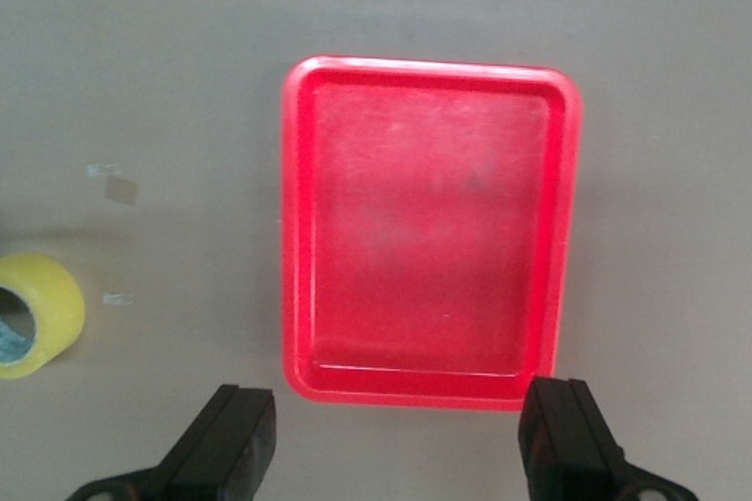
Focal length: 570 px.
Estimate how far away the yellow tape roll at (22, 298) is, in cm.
54.1
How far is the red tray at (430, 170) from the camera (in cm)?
54.5
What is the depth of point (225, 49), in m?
0.517
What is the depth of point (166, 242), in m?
0.556
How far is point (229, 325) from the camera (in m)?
0.574
